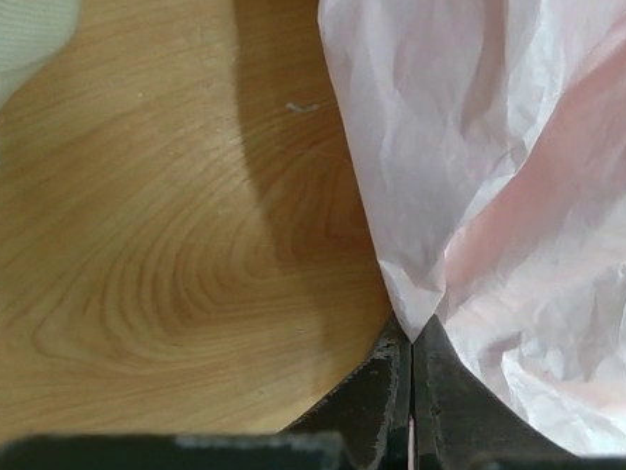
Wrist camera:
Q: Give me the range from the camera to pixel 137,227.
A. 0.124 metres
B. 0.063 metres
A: A
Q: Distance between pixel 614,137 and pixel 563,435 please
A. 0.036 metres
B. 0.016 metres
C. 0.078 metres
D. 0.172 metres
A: C
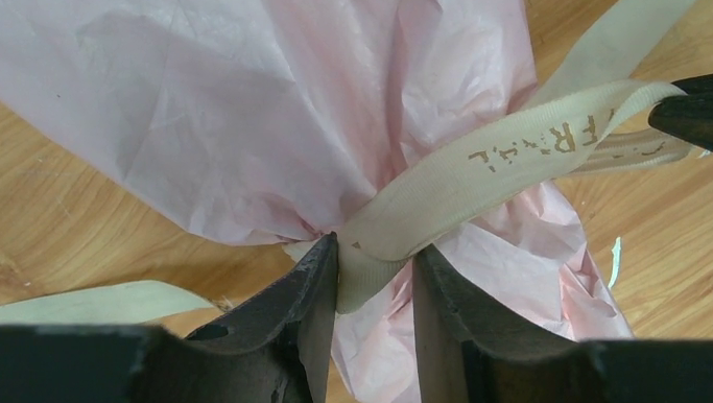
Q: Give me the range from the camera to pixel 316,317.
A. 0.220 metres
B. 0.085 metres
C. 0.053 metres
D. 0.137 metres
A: B
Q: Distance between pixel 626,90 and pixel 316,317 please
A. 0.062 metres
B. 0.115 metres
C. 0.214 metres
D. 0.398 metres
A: B
